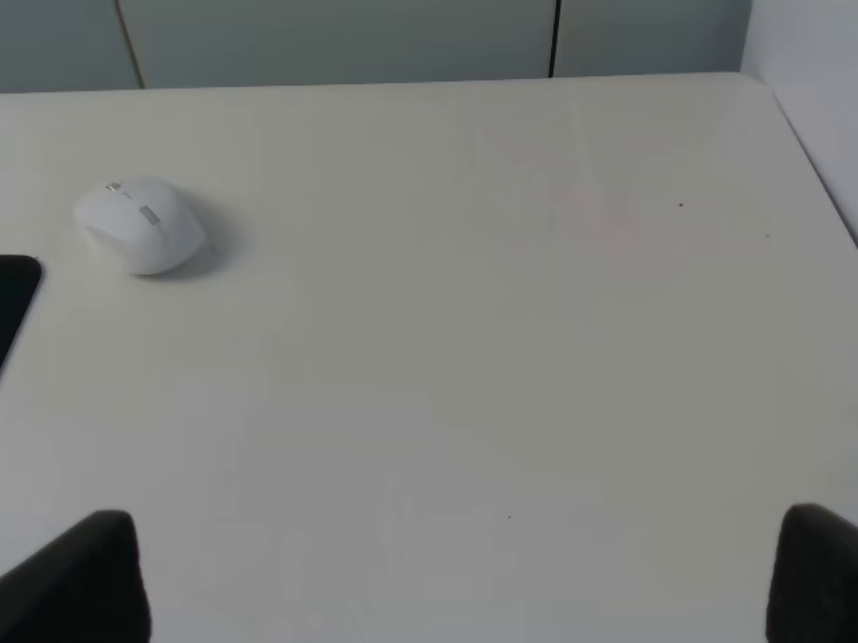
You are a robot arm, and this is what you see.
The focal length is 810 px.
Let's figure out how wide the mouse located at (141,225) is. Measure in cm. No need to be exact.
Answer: 7 cm
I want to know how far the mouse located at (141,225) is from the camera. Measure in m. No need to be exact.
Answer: 0.49 m
